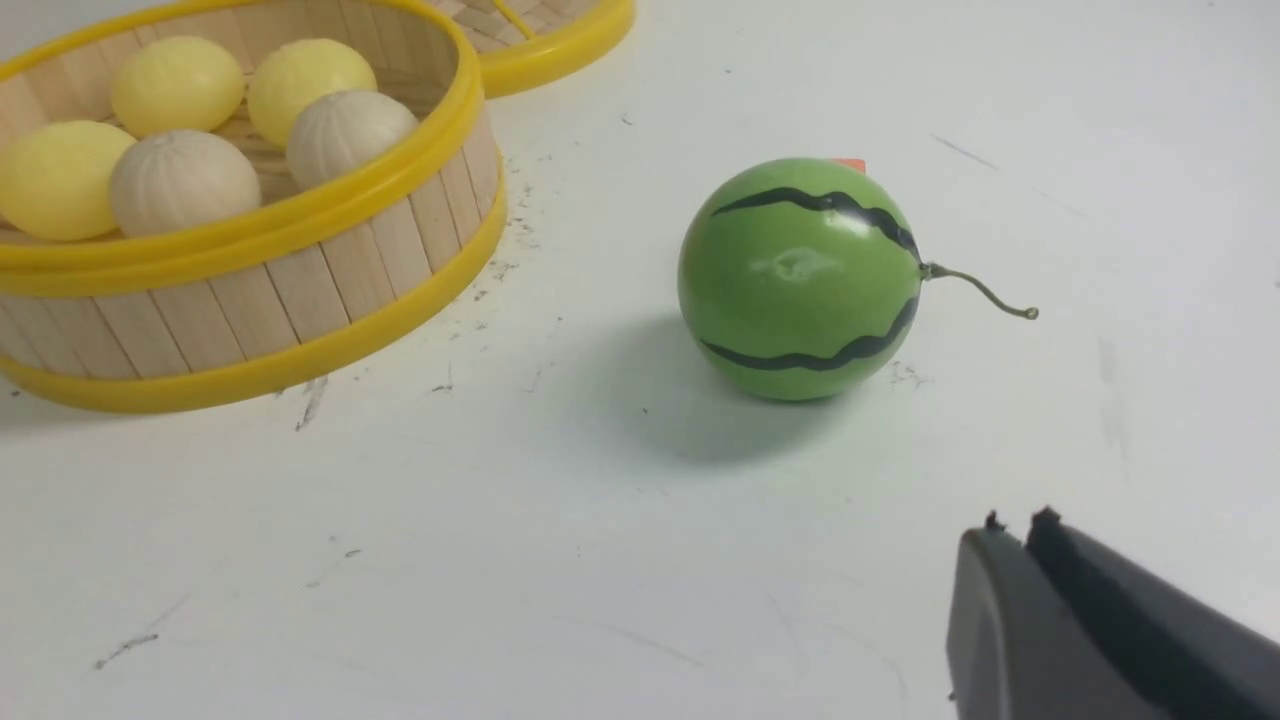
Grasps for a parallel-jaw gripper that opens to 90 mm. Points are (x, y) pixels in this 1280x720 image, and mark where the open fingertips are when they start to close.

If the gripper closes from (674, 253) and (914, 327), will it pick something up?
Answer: Yes

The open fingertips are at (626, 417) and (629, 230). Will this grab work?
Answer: No

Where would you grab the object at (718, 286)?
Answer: [[660, 277], [940, 284]]

